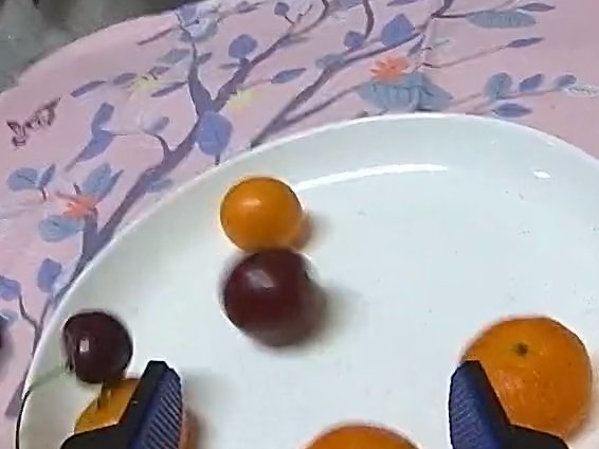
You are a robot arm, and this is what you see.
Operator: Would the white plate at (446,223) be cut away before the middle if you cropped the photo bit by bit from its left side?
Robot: No.
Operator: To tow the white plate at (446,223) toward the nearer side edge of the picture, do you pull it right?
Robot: Yes.
